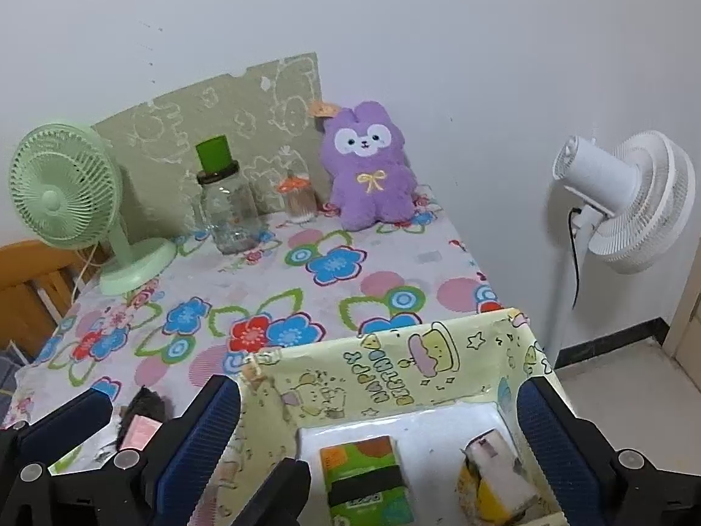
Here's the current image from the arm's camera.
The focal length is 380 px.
- Suppose the robot wants the white fan @ (637,190) to leave its view as fast as possible. Should it rotate the camera right or left?
- left
- To fill a windowsill from end to end, which would you need a greater number of, the green packet @ (368,503) or the purple plush rabbit?
- the green packet
- Cutting a taut straight cable from the camera to each object, which object, the green packet @ (368,503) or the purple plush rabbit, gets the shorter cable?
- the green packet
- A cursor meant for the purple plush rabbit was placed on the white fan @ (637,190) by mistake. Which direction, as seen in this photo, corrects it: right or left?
- left
- Suppose the purple plush rabbit got nudged directly toward the green desk fan @ (65,179). Would it move to the left or right in the image?
- left
- In the sentence 'the green packet @ (368,503) is ___ than the purple plush rabbit', which word makes the sentence false, smaller or bigger?
- bigger
